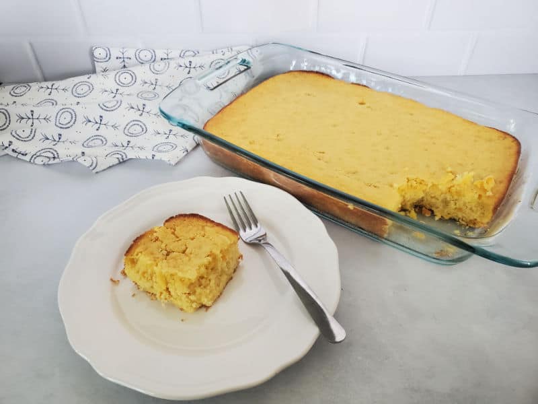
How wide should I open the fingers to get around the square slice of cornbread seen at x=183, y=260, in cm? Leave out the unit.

8.4

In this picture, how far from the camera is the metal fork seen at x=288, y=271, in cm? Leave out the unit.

49.3

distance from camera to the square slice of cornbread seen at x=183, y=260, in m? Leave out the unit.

0.493

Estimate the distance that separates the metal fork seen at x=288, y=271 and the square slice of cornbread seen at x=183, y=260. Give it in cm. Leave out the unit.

8.9

